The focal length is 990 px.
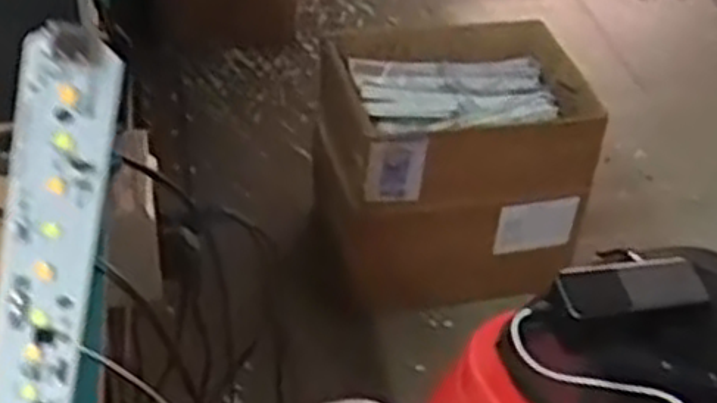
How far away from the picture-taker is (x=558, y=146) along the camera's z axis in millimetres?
1290

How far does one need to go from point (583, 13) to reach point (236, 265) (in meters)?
1.63

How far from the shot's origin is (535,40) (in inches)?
57.98

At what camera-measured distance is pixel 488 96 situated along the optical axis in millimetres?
1458

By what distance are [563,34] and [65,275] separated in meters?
2.04

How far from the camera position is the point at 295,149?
70.10 inches

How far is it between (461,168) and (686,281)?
0.48 m

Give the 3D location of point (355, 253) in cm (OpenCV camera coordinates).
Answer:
(-0.3, 7.3, 141.4)

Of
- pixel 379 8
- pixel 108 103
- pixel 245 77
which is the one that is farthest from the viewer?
pixel 379 8

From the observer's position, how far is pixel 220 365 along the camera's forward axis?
718 millimetres

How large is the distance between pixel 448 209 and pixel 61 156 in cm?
117.4

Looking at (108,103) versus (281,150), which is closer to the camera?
(108,103)

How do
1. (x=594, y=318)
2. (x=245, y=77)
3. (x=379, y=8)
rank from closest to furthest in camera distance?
(x=594, y=318) < (x=245, y=77) < (x=379, y=8)

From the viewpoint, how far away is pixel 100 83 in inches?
7.93

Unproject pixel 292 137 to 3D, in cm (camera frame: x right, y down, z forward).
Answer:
(-11.7, -11.6, 180.1)

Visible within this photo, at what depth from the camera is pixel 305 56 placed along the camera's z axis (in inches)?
76.79

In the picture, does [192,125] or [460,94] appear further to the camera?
[192,125]

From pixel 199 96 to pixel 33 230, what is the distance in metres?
1.66

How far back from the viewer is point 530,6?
2244 mm

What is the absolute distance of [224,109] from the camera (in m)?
1.85

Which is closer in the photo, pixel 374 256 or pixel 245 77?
pixel 374 256

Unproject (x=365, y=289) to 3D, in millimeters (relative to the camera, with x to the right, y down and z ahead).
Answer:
(12, 127, 1455)
